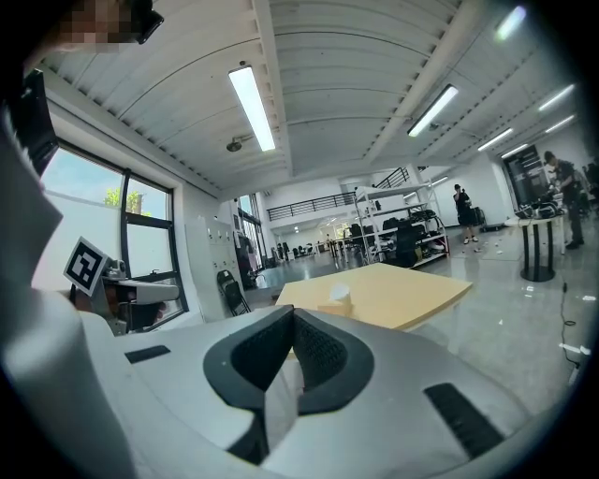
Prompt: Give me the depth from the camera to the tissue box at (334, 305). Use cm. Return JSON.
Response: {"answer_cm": 53.8}

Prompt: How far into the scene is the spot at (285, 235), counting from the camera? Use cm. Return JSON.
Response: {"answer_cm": 456.7}

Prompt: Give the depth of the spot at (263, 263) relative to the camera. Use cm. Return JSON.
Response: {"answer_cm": 409.1}

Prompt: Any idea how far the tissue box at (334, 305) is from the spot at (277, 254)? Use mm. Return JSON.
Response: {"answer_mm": 3889}

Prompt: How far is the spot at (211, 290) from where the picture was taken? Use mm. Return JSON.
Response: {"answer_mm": 1761}

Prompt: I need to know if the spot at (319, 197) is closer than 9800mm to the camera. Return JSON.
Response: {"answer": true}

